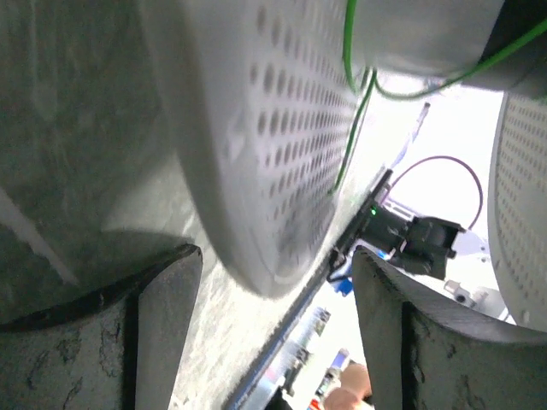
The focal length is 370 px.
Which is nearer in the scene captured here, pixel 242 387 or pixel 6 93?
pixel 6 93

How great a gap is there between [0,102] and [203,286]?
5.21 inches

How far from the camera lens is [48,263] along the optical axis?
0.295ft

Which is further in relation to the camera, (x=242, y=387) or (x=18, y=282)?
(x=242, y=387)

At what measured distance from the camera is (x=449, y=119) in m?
0.704

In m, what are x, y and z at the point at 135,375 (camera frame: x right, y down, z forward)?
(-0.035, 0.043, 0.094)

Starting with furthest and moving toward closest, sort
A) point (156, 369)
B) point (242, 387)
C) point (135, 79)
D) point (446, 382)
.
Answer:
point (242, 387), point (156, 369), point (135, 79), point (446, 382)

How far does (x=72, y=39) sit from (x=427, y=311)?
0.090 m

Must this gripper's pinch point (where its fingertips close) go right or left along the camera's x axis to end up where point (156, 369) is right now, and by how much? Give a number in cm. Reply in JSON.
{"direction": "left", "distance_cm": 3.4}

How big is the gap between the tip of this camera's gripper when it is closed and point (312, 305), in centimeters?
48.6

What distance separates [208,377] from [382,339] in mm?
217

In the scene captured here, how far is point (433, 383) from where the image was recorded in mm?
66

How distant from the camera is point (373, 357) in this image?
0.357 ft

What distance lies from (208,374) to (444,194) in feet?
2.363

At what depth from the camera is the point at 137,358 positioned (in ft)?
0.312

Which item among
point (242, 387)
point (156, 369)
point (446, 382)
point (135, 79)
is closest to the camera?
point (446, 382)

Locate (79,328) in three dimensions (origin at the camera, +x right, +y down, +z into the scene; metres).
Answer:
(-0.037, 0.023, 0.070)

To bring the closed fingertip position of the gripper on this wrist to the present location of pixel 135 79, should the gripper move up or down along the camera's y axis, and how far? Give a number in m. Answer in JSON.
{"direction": "up", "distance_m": 0.047}

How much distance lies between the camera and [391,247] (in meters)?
0.558

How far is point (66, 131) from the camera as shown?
3.02 inches

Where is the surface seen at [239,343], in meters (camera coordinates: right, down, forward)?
(-0.028, 0.118, 0.313)

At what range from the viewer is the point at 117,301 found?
0.088 meters

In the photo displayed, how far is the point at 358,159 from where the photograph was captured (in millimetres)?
363

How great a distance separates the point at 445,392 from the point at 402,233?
520 mm

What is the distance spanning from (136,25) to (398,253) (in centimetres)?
53.3

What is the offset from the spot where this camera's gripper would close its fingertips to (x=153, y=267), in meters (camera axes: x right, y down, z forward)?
(-0.036, 0.001, -0.034)

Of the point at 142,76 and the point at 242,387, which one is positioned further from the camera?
the point at 242,387
